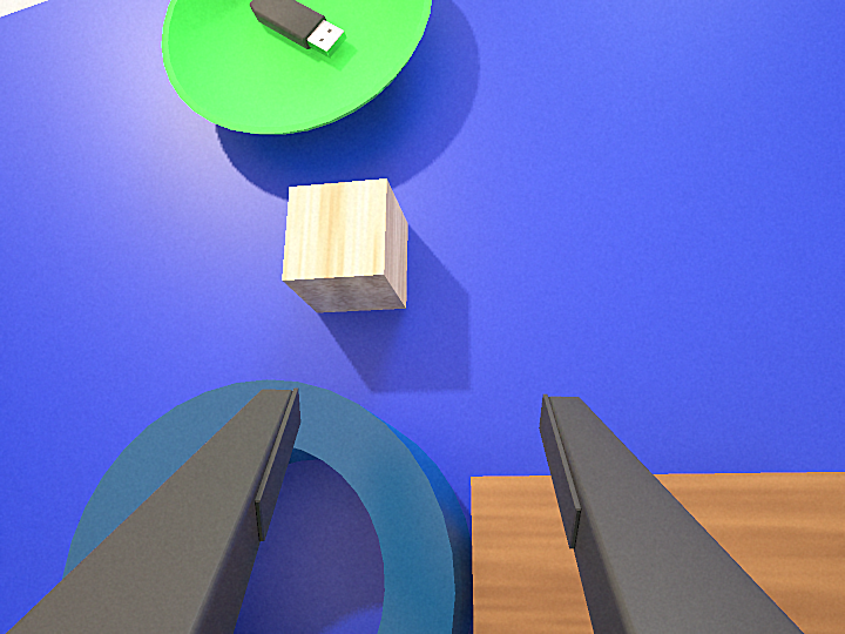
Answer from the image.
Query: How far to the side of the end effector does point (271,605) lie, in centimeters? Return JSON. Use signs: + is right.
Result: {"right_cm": -5}
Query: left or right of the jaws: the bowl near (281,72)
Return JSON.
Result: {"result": "left"}
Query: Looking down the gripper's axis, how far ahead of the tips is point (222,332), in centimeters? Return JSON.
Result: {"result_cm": 11}
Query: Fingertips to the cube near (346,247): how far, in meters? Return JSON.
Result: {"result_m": 0.09}
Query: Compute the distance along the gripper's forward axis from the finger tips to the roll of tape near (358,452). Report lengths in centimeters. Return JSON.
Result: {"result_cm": 3}
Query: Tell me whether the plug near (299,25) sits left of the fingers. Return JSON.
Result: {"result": true}
